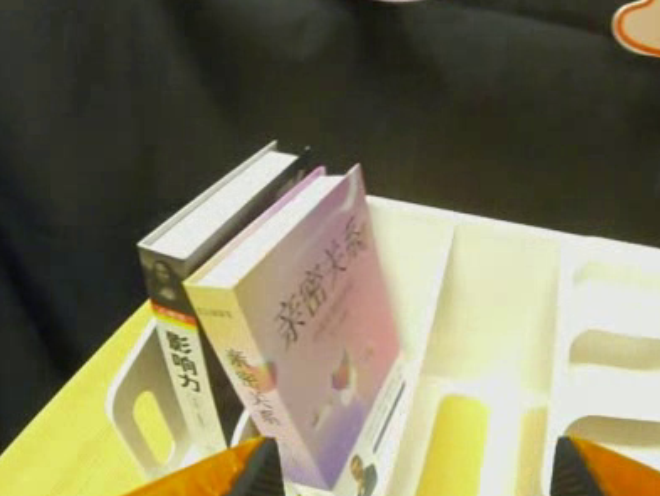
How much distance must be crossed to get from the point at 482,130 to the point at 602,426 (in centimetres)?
34.0

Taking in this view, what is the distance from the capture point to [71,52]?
546 millimetres

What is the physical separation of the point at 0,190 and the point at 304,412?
0.58m

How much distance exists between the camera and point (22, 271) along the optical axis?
677 mm

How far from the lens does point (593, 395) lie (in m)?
0.27

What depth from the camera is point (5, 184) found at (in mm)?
618

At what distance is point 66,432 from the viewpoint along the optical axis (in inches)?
16.03

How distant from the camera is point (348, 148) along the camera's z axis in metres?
0.56

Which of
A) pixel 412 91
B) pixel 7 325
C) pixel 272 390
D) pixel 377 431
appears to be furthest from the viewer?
pixel 7 325

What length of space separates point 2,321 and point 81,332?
12.4cm

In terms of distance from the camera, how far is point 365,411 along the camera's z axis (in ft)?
1.16

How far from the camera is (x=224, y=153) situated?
61.6 cm

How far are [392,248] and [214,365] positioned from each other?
0.18 metres

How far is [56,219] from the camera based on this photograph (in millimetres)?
649

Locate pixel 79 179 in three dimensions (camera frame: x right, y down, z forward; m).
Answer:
(-0.321, -0.093, 0.626)

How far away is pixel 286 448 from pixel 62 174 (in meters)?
0.51

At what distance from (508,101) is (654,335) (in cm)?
28.4

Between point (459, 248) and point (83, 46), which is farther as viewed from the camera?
point (83, 46)

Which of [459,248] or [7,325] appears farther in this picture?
[7,325]

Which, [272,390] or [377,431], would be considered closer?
[272,390]

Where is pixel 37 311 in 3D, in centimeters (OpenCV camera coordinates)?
(-43.4, 10.8, 70.6)

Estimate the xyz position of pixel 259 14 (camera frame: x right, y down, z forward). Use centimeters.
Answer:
(-8.1, -26.5, 49.7)

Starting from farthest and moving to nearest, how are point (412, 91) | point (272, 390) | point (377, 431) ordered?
point (412, 91)
point (377, 431)
point (272, 390)
